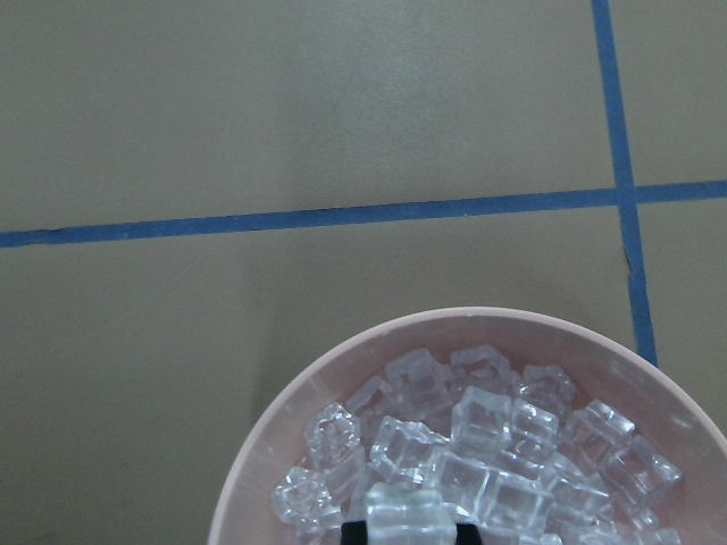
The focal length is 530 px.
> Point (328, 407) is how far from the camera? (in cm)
24.2
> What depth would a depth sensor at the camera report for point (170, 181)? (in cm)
31.5
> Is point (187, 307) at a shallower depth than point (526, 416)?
no
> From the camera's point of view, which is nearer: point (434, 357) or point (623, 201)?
point (434, 357)
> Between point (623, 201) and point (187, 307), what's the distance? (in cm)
25.5
